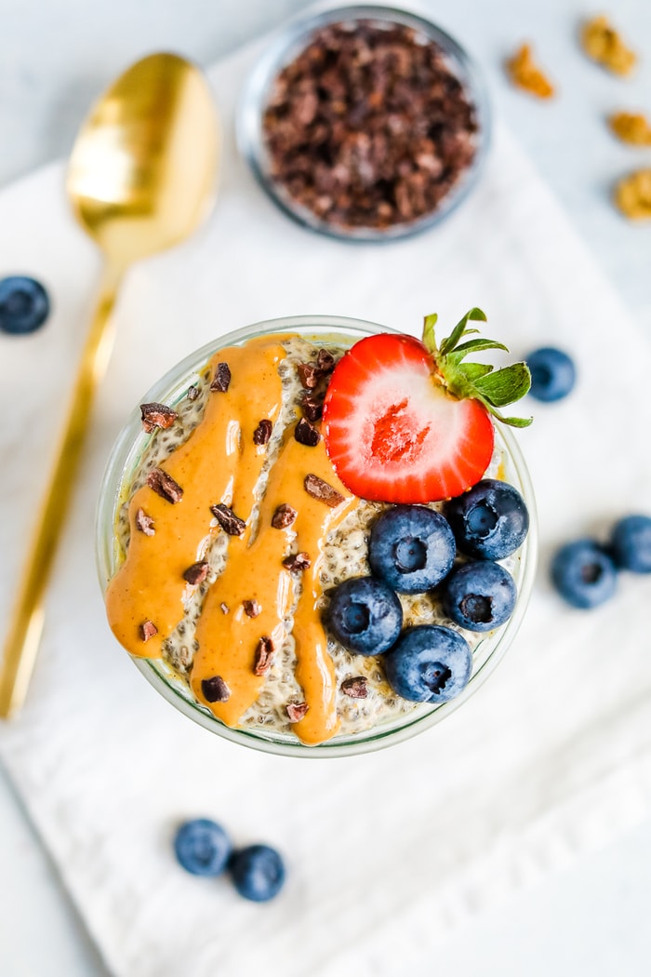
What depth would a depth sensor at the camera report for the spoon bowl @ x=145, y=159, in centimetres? 32.2 cm
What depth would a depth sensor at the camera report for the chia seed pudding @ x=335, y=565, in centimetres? 25.2 cm
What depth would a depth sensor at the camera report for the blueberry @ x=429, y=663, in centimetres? 24.8 cm
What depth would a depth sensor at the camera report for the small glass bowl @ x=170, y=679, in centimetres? 27.5 cm
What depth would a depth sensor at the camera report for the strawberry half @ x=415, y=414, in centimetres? 25.3 cm
